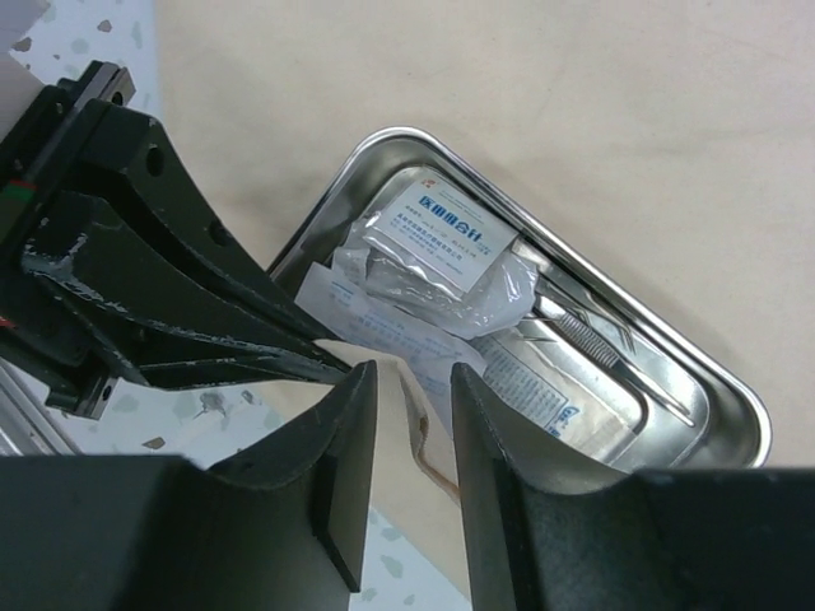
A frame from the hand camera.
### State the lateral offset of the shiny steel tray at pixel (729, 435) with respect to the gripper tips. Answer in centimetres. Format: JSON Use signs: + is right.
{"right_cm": 15}

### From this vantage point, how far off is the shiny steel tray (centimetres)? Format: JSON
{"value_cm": 24}

